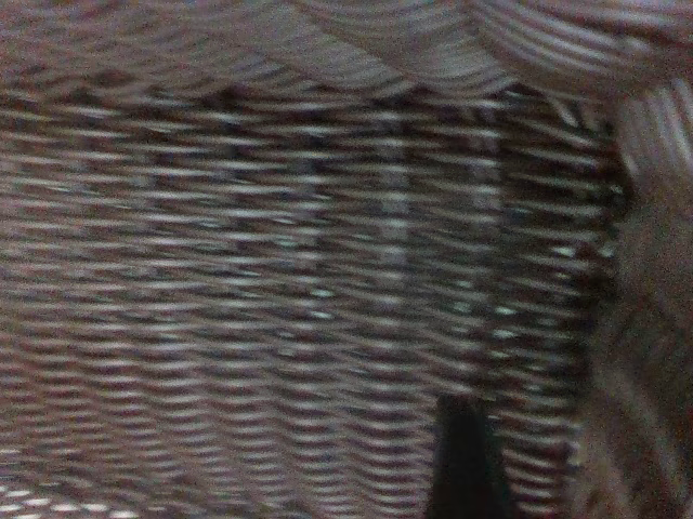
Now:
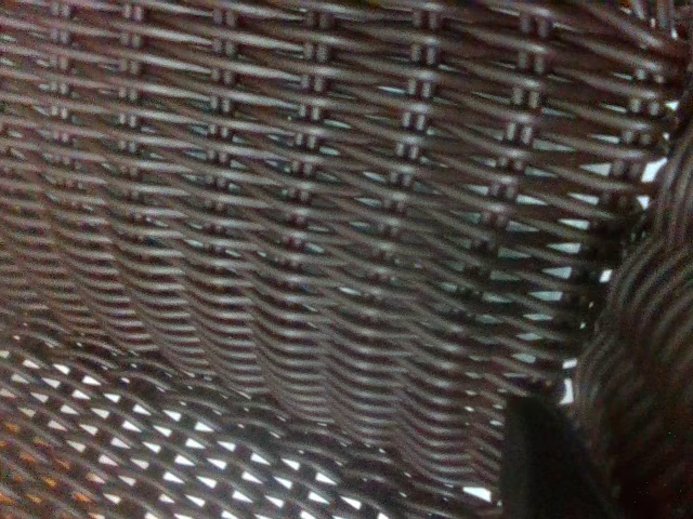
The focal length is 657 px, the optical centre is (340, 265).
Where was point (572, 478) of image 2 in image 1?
on the gripper
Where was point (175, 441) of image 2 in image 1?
out of view
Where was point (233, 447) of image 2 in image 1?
out of view
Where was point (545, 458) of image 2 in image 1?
on the gripper
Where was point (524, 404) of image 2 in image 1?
on the gripper
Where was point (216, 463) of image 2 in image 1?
out of view
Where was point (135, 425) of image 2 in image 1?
out of view
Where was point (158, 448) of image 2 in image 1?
out of view
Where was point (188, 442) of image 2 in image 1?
out of view
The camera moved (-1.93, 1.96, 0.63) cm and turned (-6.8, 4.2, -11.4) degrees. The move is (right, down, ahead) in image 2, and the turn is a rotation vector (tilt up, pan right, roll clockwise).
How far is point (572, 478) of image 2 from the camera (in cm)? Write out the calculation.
In image 1: it moves with the camera, so can't triangulate
Depth by eye ≈ 9.3 cm
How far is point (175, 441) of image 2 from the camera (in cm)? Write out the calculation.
In image 1: out of view, so can't triangulate
Depth by eye ≈ 21.7 cm
